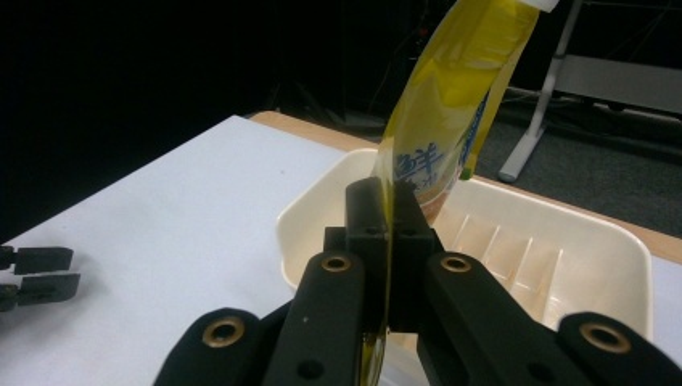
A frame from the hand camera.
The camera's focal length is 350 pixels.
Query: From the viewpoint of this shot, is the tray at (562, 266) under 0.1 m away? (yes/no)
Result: no
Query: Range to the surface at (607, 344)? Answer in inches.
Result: about 2.1 in
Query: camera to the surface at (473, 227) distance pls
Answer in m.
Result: about 0.304 m
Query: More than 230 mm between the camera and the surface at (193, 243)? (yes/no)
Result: yes
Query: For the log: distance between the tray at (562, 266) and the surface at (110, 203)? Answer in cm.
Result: about 49.2 cm
